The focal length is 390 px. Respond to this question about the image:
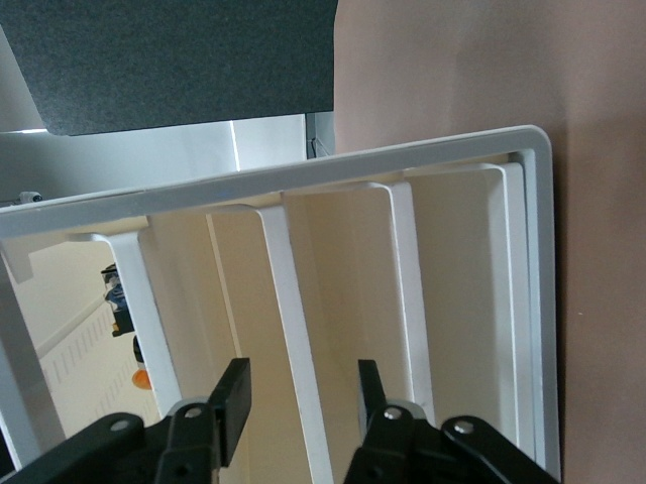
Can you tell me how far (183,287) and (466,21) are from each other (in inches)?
10.37

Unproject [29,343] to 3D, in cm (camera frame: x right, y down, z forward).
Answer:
(-14.1, 4.6, 18.5)

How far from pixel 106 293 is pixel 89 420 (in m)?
0.080

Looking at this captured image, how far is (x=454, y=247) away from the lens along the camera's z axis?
10.69 inches

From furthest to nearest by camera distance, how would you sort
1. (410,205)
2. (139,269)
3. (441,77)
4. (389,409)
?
(441,77) → (410,205) → (139,269) → (389,409)

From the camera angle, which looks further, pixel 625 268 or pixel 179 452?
pixel 625 268

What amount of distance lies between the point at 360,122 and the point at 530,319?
365mm

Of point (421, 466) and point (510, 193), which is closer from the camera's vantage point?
point (421, 466)

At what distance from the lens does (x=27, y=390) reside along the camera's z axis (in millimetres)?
179

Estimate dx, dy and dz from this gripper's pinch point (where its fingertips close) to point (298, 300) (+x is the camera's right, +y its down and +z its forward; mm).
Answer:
(-4, -34, 36)

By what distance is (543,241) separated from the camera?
22.1cm

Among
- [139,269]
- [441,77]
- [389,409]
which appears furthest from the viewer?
[441,77]

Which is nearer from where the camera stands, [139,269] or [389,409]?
[389,409]

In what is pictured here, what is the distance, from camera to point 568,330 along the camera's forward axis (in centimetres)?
23.1

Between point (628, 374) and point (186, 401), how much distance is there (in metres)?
0.213

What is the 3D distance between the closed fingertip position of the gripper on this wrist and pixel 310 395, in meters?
0.051

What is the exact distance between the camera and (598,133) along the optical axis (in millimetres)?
193

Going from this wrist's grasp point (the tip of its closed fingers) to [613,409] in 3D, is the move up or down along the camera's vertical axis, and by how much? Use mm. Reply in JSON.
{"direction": "down", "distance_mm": 26}

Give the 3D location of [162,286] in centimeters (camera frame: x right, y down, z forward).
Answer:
(-7.9, 1.9, 18.6)

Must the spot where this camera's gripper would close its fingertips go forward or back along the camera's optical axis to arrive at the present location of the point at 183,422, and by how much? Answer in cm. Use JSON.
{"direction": "back", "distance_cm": 5.2}

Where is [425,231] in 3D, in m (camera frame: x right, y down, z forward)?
(0.062, -0.009, 0.246)

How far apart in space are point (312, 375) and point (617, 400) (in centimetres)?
16.3

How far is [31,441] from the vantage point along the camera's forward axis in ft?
0.588

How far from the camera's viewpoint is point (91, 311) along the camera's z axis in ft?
0.834

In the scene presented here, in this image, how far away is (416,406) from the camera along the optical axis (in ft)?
0.608

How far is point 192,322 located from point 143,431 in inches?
4.10

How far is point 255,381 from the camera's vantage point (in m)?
0.238
